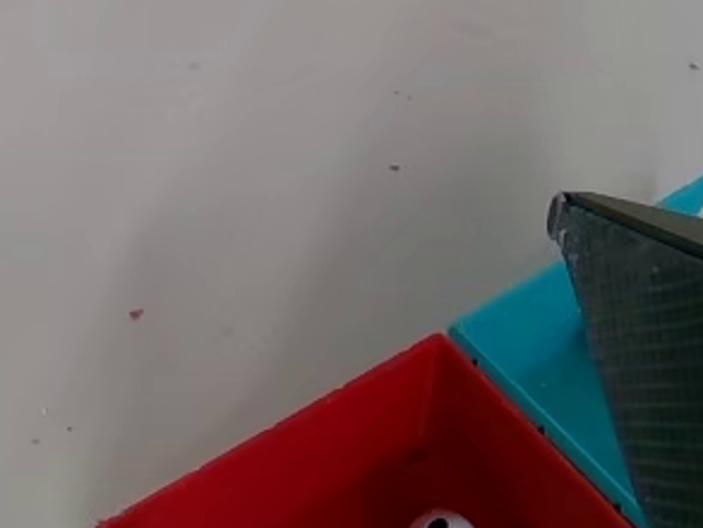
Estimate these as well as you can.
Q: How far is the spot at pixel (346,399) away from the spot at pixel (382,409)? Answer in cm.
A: 1.3 centimetres
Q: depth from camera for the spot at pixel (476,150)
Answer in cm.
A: 26.2 centimetres
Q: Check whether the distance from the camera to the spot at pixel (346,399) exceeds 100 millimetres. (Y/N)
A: Y
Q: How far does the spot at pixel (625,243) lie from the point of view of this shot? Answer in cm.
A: 9.5 centimetres
